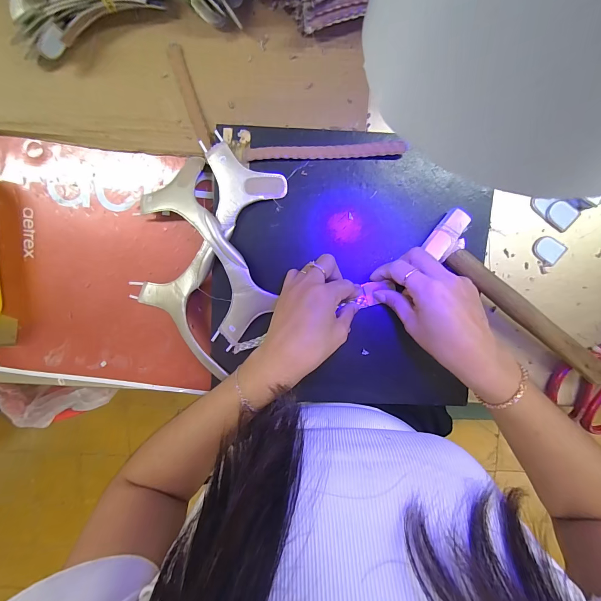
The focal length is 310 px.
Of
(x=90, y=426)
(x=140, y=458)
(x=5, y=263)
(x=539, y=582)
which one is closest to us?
(x=539, y=582)

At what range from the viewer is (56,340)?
1.293 feet

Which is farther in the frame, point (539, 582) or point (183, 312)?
point (183, 312)

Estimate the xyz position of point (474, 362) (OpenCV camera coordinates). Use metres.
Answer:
(0.148, 0.053, 0.262)

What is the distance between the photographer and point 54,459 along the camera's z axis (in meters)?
1.317

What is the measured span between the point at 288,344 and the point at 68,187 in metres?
0.338

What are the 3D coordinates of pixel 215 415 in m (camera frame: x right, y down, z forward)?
(-0.080, 0.109, 0.289)

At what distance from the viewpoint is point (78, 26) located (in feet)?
1.074

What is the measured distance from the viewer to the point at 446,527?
0.184 m

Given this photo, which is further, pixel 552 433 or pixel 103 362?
pixel 103 362

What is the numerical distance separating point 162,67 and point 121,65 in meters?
0.050

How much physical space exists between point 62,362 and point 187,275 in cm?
21.5

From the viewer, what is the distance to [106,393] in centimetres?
75.4

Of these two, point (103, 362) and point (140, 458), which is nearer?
point (140, 458)

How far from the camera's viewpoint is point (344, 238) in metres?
0.344

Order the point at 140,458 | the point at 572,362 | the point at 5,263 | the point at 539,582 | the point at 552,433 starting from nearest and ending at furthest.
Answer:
the point at 539,582, the point at 552,433, the point at 140,458, the point at 572,362, the point at 5,263

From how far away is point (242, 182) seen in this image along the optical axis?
1.089ft

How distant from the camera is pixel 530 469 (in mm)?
301

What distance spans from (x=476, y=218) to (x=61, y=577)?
457mm

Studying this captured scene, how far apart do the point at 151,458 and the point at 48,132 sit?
1.269 ft

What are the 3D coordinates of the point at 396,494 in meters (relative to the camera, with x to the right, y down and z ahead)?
(0.063, 0.127, 0.200)

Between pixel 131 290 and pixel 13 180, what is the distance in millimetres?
191

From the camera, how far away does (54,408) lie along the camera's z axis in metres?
0.798
